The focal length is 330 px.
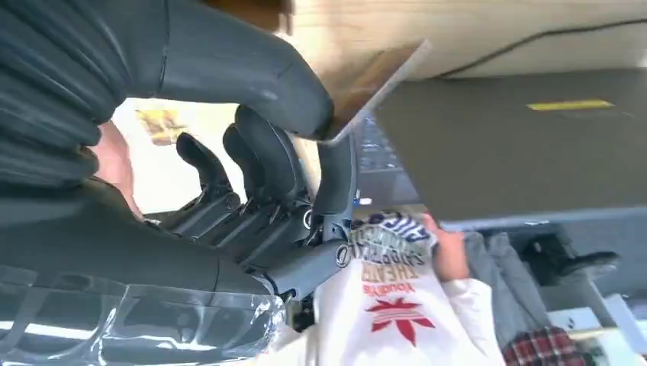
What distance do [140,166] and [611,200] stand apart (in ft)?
1.685

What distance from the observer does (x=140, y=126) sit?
41.3cm

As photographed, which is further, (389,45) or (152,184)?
(152,184)

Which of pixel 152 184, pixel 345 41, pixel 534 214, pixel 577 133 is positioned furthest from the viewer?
pixel 152 184

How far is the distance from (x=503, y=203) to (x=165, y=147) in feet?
1.359

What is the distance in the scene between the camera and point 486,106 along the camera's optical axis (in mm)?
311

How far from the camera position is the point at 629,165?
0.210 metres

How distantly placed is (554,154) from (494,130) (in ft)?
0.162

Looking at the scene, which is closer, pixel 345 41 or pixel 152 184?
pixel 345 41

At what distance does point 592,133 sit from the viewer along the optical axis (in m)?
0.249

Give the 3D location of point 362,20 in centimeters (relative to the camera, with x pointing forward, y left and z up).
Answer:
(33.7, -3.9, 16.9)

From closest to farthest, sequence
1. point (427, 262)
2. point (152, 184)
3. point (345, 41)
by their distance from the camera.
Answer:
point (345, 41) < point (152, 184) < point (427, 262)

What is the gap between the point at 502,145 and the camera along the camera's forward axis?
244 millimetres

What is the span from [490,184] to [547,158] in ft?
0.189

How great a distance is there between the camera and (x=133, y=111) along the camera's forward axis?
39.4 centimetres

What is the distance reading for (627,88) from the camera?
32.2 cm

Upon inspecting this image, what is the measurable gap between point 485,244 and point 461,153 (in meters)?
2.119

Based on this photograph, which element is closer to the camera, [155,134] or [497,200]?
[497,200]

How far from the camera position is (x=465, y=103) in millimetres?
324

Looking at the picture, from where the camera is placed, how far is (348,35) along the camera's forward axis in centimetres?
34.9

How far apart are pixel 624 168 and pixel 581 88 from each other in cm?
16.9

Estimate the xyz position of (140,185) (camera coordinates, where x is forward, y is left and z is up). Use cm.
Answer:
(50.3, 28.2, 0.0)

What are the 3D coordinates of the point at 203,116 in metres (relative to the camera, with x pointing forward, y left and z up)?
(0.412, 0.152, 0.087)
